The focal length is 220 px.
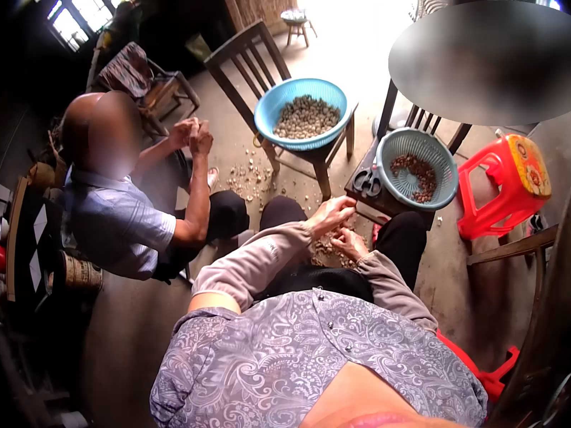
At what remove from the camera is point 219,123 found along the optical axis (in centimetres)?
129.6

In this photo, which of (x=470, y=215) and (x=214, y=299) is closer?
(x=214, y=299)

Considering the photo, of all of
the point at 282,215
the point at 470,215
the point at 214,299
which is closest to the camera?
the point at 214,299

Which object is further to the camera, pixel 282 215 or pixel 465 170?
pixel 465 170

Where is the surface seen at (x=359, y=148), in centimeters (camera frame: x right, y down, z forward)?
(38.9, -34.6, 107.7)

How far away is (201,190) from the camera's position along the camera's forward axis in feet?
2.05

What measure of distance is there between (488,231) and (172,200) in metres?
1.47

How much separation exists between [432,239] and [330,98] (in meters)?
0.79

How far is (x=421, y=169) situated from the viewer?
63.4 cm

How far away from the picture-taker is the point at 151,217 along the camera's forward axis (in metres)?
0.48

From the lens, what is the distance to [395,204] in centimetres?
62.6

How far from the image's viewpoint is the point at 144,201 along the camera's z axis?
1.995ft

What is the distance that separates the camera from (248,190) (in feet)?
3.74

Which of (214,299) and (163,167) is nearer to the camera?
(214,299)

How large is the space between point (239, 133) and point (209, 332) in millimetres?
1241

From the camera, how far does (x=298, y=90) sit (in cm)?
79.2

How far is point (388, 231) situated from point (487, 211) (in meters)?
0.66

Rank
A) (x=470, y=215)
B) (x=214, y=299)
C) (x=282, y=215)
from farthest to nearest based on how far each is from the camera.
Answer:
(x=470, y=215) > (x=282, y=215) > (x=214, y=299)

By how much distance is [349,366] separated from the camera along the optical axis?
0.668ft

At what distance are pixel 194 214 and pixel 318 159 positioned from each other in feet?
1.53

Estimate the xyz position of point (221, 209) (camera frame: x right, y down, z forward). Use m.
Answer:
(-0.193, -0.013, 0.647)

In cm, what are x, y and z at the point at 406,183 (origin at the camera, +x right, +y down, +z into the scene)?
(39.6, -9.9, 64.2)

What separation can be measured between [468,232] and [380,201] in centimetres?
63.0
